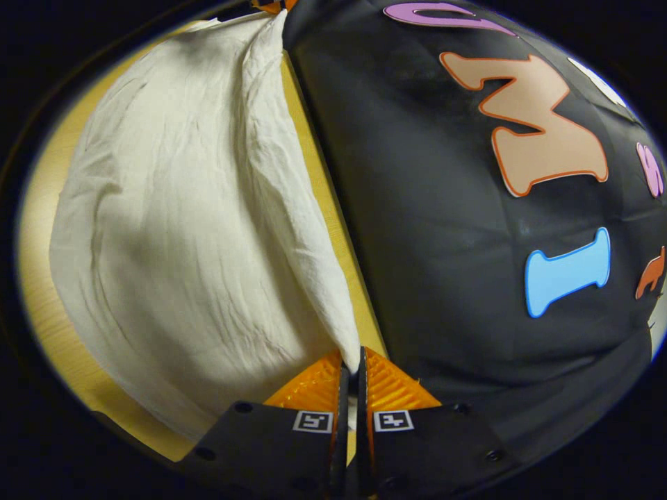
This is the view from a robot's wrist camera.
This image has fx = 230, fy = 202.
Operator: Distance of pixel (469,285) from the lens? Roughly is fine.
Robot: Approximately 0.38 metres.
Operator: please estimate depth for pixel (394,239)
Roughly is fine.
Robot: Around 0.44 metres.
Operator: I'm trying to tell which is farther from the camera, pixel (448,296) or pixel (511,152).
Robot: It's pixel (448,296).
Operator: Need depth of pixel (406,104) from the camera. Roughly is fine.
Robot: That's 0.33 metres.
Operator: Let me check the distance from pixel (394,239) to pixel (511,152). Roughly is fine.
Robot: 0.31 metres or so.
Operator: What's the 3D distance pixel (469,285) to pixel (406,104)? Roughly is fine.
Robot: It's about 0.43 metres.
